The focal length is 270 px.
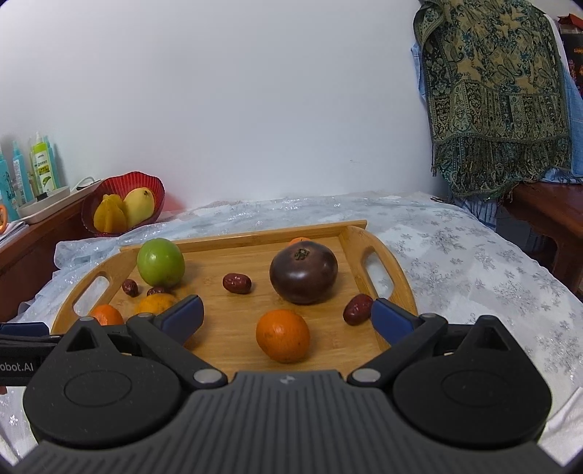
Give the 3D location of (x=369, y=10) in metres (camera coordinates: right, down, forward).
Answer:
(0.210, -0.579, 0.507)

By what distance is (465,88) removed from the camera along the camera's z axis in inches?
18.50

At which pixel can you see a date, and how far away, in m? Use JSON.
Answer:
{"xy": [357, 309], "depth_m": 0.221}

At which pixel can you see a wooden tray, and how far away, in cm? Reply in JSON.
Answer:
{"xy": [232, 338], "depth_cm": 22.7}

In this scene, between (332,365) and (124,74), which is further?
(124,74)

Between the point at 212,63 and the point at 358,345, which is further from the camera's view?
the point at 212,63

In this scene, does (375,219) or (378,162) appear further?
(378,162)

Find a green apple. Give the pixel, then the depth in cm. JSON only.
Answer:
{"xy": [160, 261], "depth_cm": 27.8}

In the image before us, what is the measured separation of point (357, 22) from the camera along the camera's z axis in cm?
52.5

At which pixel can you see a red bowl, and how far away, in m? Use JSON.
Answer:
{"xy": [98, 193], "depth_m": 0.570}

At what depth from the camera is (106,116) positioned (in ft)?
1.973

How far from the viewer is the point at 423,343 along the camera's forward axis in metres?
0.069

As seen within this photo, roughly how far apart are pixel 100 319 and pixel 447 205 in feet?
1.981

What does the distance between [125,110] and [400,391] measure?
32.36 inches

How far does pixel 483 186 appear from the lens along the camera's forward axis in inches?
21.33

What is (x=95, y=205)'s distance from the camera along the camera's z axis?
545 mm

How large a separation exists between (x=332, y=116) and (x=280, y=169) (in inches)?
7.55

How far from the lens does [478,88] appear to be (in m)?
0.461

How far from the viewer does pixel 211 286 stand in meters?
0.301

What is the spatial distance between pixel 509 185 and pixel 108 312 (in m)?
0.798

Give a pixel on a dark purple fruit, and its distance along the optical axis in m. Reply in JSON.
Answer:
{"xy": [303, 272], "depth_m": 0.243}

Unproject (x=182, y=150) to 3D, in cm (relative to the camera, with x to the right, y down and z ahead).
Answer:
(-28.1, -21.9, 65.8)
